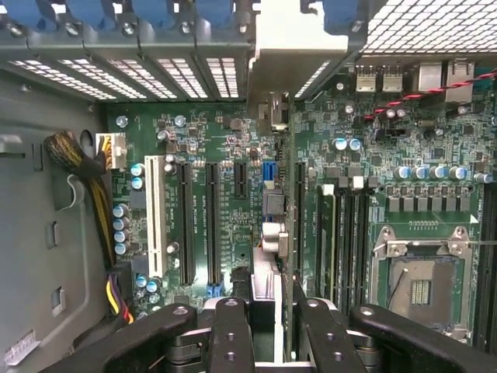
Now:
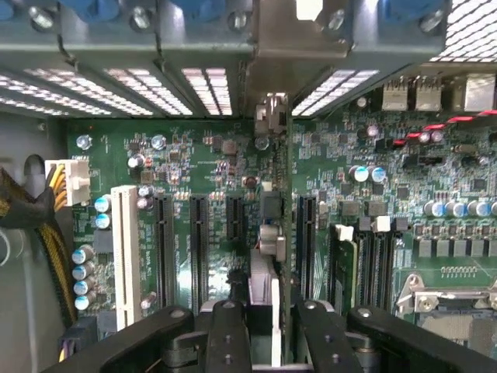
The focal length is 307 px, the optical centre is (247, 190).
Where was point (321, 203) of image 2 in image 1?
[310, 168]
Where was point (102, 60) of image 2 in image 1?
[160, 52]
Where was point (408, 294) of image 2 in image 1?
[382, 243]
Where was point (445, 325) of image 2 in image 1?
[412, 269]
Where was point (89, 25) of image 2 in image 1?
[155, 32]
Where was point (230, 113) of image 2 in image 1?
[237, 96]
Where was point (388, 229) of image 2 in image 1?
[362, 186]
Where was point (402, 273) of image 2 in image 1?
[377, 226]
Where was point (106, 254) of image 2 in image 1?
[139, 211]
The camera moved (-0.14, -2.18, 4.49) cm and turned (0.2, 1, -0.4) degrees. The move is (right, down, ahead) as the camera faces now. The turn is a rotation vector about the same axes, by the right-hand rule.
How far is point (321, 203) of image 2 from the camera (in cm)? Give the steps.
Same point in image 1: (310, 168)
Lens distortion: small
Corrected for the turn = (310, 168) rotated by (-0.2, -1, 0.4) degrees = (305, 170)
Shift in y = 170 - 203 = -33 px
Pixels from centre = 170 - 190 = -20 px
Depth = (focal length * move down - pixels from centre * move ahead) / shift = (307 * (-2.18) - (-20) * 4.49) / (-33) = (-669.26 - (-89.8)) / (-33) = -579.46 / (-33) = 17.6 cm
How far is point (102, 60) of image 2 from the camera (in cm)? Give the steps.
Same point in image 1: (160, 52)
Lens distortion: small
Corrected for the turn = (160, 52) rotated by (-0.2, -1, 0.4) degrees = (155, 52)
Shift in x = 155 - 102 = 53 px
Pixels from centre = 155 - 247 = -92 px
Depth = (focal length * move right - pixels from centre * move ahead) / shift = (307 * (-0.14) - (-92) * 4.49) / 53 = (-42.98 - (-413.08)) / 53 = 370.1 / 53 = 7.0 cm
